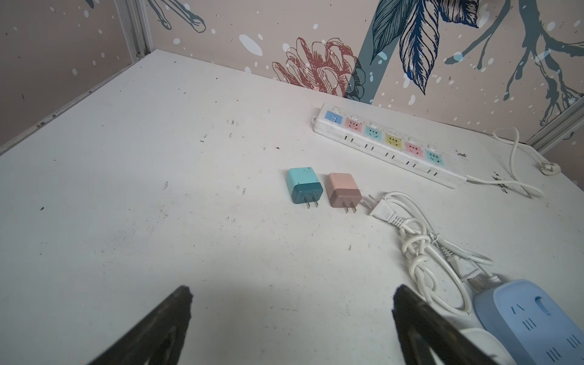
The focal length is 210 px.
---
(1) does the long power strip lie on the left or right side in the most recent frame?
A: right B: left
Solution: A
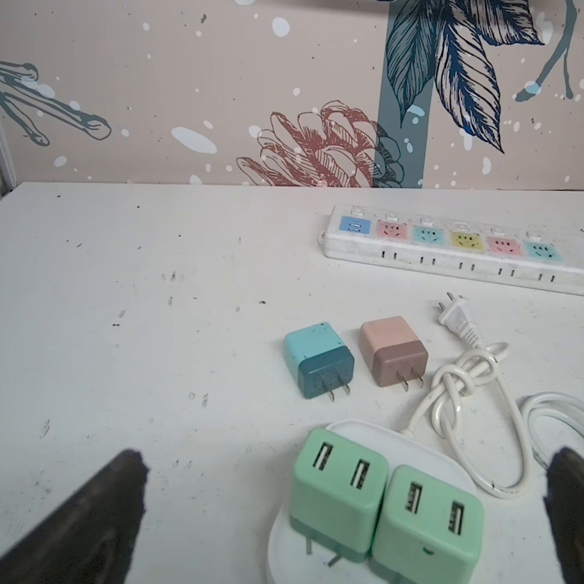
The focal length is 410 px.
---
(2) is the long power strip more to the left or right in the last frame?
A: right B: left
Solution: A
